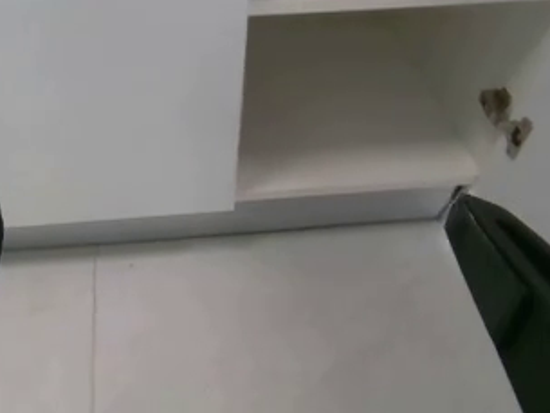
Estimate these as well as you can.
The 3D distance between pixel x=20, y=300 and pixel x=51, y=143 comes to 27.2 cm.
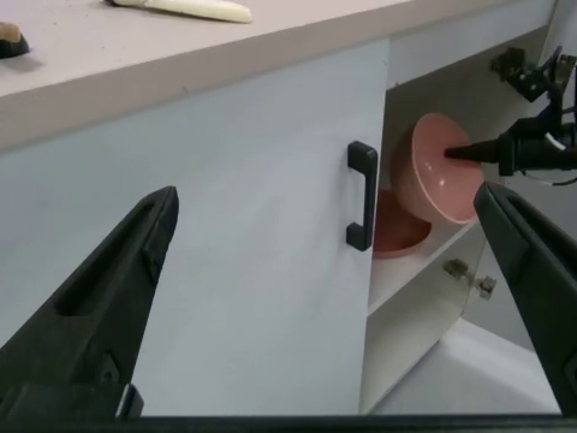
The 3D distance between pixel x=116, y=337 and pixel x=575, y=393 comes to 10.1 cm.
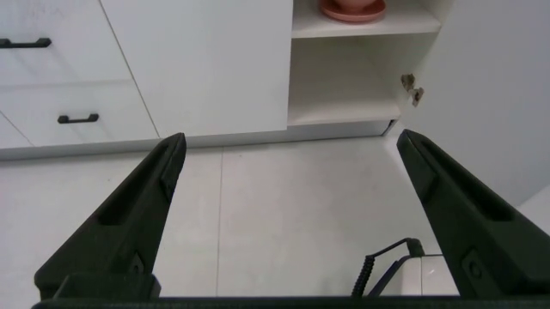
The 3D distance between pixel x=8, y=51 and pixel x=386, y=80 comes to 103.3 cm.
